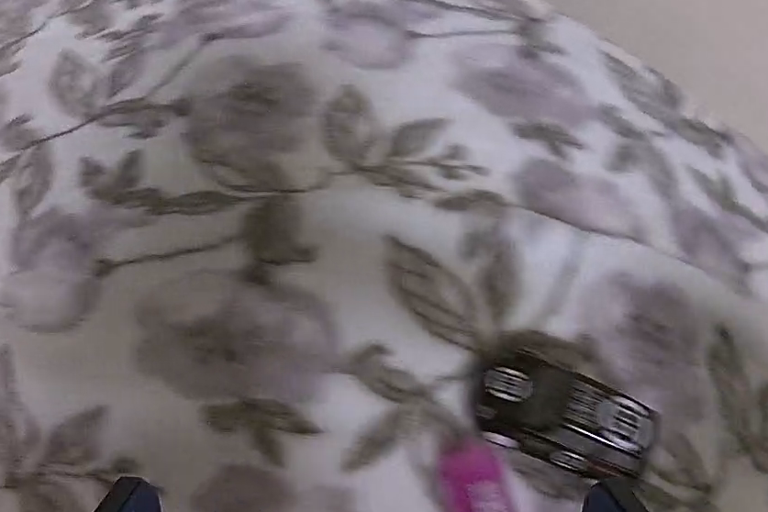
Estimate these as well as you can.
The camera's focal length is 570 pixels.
Operator: Does the black toy car lie within pixel columns 0 to width / 2? Return JSON.
Robot: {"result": "no"}
Operator: In a right-to-left scan of the image, is the black toy car met after or before the midpoint? Return JSON.
Robot: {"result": "before"}
